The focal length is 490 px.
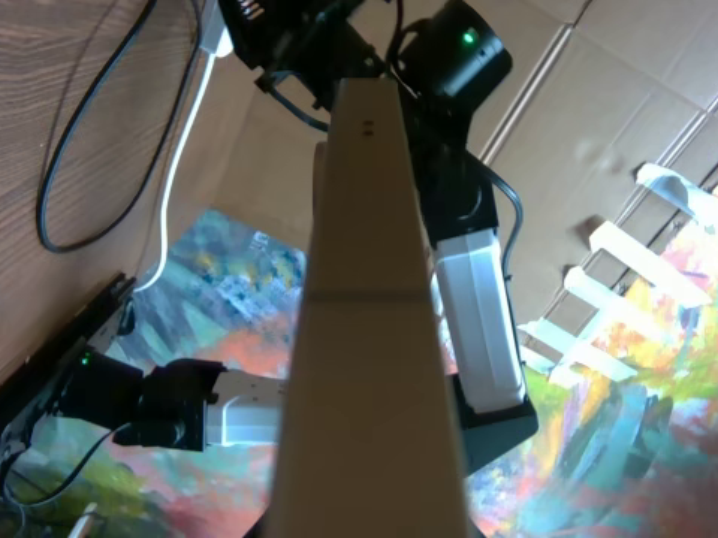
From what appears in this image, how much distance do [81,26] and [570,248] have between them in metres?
0.94

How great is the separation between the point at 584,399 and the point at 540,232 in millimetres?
491

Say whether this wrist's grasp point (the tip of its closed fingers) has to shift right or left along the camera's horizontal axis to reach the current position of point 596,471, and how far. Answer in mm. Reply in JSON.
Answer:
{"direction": "right", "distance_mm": 36}

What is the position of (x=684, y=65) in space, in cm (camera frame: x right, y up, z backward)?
(57.1, 35.8, -82.8)

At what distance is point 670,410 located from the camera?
3.936 ft

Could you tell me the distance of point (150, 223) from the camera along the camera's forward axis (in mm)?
612

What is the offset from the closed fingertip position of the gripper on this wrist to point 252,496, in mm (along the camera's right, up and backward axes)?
(-294, -590, -1237)

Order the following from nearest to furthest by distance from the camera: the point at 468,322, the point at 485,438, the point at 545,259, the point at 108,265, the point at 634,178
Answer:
the point at 468,322 < the point at 485,438 < the point at 108,265 < the point at 634,178 < the point at 545,259

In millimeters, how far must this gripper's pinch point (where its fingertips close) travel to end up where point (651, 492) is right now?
49

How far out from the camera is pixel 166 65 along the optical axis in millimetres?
437

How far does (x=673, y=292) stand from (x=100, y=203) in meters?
1.10

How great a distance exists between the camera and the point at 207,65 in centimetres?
51.3

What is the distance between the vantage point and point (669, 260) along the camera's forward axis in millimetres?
1004

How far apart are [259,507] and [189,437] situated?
1.03 metres

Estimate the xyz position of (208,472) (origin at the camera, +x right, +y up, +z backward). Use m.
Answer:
(-0.400, -0.544, -1.301)

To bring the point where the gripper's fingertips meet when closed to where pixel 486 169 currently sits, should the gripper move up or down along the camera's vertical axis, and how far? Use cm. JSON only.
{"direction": "up", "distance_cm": 11.2}

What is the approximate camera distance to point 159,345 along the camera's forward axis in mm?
1181

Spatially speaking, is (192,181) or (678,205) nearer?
(192,181)

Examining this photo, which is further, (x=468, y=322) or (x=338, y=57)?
(x=468, y=322)

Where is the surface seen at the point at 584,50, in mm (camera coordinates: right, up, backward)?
(392, 382, -830)

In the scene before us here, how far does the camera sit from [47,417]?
0.43 m

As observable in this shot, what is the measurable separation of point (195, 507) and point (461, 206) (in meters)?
1.33

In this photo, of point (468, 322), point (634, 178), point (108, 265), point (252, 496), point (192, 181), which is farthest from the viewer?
point (252, 496)

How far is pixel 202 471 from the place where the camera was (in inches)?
51.16

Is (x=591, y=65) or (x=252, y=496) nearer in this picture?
(x=591, y=65)

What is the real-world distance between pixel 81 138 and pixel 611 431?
1341 millimetres

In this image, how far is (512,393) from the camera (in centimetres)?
46.0
